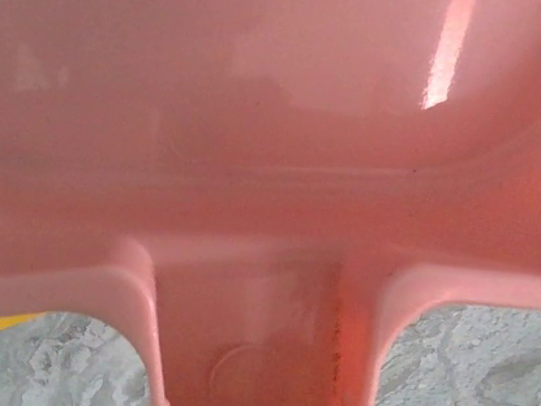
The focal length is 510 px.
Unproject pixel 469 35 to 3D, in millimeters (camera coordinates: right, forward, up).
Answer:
(34, 92, 29)

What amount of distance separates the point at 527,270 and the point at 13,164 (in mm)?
77

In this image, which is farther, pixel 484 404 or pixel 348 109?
pixel 484 404

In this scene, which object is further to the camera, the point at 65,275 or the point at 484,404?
the point at 484,404

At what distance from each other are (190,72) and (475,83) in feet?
0.164

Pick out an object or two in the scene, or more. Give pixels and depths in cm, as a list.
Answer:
- pink dustpan (233, 82): 8.7 cm

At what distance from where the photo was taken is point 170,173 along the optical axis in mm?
87

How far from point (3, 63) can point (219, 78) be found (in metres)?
0.035

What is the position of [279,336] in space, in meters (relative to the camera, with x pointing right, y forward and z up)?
(0.001, 0.060, -0.016)

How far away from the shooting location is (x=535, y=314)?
15.4cm

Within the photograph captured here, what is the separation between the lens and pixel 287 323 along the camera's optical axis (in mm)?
60

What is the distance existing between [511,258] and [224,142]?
4.8cm

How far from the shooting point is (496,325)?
15.4 centimetres

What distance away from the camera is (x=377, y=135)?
0.092 m

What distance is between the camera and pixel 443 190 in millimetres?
86

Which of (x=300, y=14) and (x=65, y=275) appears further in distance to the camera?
(x=300, y=14)

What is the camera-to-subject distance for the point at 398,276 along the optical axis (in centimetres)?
5.4

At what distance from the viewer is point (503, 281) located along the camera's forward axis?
5.6 centimetres
